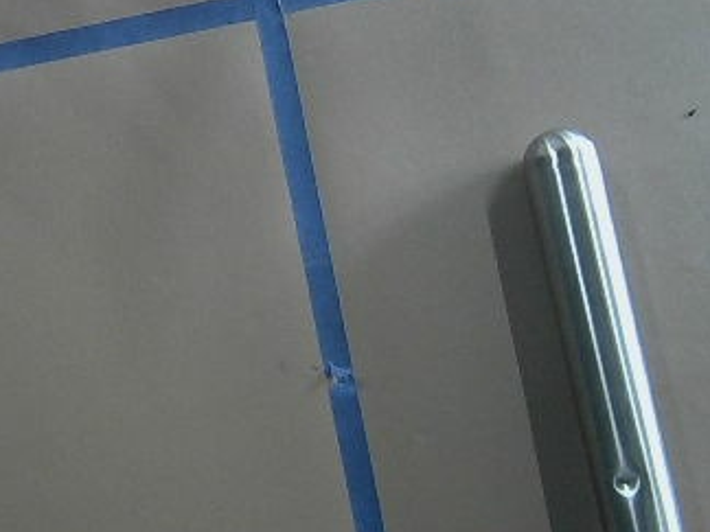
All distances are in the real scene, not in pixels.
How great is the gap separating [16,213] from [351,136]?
0.121 meters

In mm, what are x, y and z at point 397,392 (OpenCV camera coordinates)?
(15, 44, 358)

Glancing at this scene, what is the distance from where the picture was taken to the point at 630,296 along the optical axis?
1.202 feet

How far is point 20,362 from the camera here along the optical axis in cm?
34.6

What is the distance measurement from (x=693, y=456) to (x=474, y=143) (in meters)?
0.132

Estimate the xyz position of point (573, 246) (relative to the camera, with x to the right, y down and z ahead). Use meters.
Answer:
(0.071, -0.006, 0.348)

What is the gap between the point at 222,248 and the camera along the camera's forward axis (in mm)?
354

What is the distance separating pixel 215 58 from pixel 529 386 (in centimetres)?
15.8

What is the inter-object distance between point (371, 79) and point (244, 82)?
0.044m

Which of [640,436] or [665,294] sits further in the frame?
[665,294]

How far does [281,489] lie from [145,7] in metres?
0.176

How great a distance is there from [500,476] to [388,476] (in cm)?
3.9

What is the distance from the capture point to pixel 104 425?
0.348 meters

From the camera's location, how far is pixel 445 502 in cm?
35.8

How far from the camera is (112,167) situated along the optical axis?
1.154 ft

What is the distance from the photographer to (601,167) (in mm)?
367

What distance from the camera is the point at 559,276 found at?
35.1 centimetres

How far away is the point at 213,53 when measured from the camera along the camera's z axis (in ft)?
1.169

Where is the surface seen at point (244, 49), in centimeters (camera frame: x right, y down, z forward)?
(-3.9, -7.6, 35.7)
